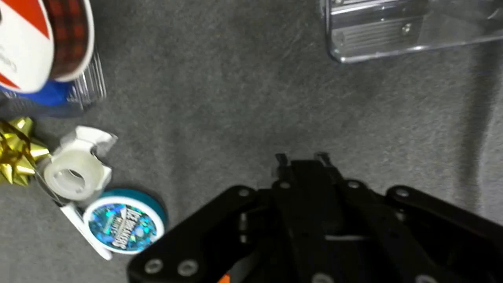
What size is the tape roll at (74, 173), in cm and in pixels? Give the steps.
Actual span ≈ 5.2 cm
Edge pixels: (53, 192), (97, 158)
Span in pixels = √((97 − 53)² + (192 − 158)²) = 56 px
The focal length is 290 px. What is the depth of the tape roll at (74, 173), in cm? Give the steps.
Depth = focal length × actual span ÷ span in pixels = 290 × 5.2 ÷ 56 = 26.9 cm
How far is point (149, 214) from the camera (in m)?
0.267
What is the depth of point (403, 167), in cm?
26.4
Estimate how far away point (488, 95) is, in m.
0.231
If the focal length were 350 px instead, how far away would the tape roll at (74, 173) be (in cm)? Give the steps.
Depth = focal length × actual span ÷ span in pixels = 350 × 5.2 ÷ 56 = 32.5 cm
